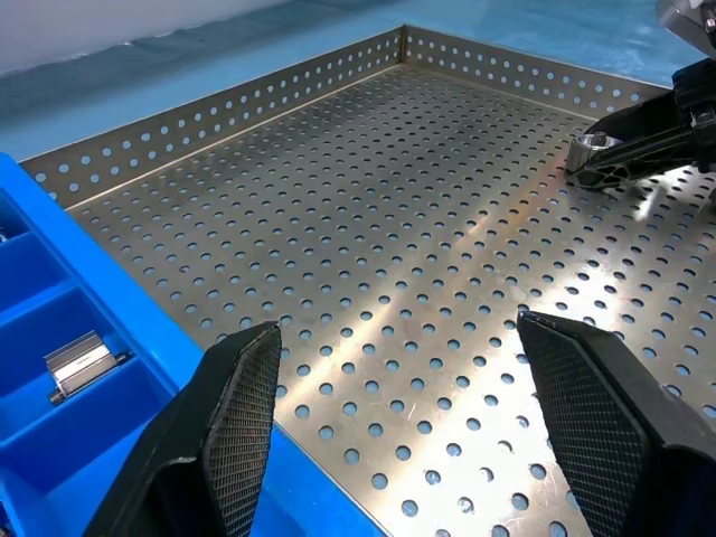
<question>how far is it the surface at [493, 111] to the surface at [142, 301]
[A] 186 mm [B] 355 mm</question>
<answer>[B]</answer>
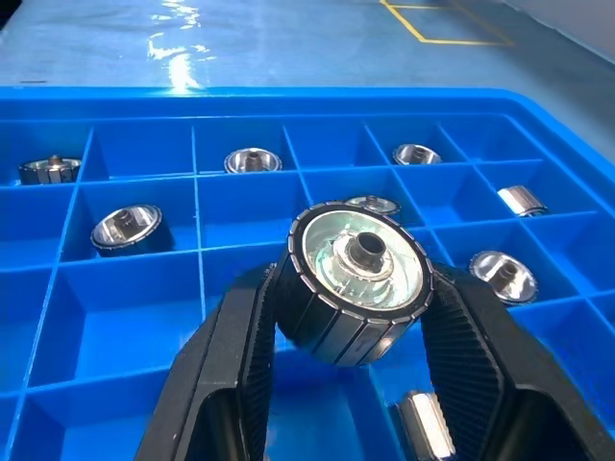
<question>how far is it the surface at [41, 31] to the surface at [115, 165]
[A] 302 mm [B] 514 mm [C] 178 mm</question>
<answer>[A]</answer>
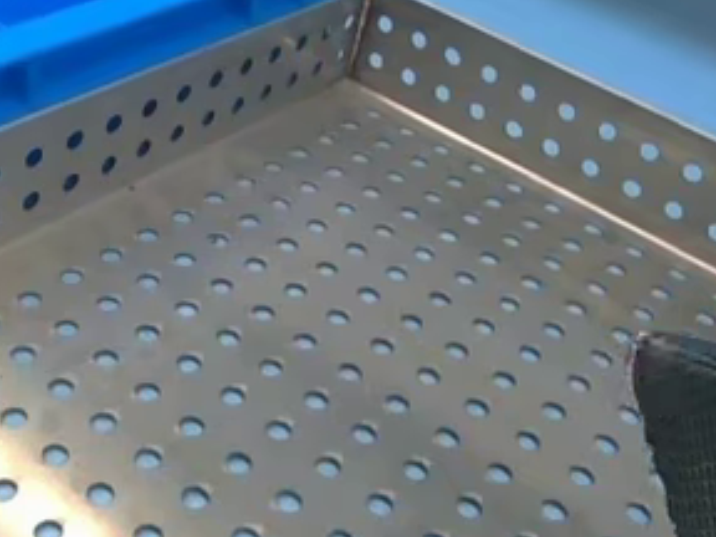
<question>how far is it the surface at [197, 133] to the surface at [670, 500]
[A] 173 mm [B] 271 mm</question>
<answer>[B]</answer>
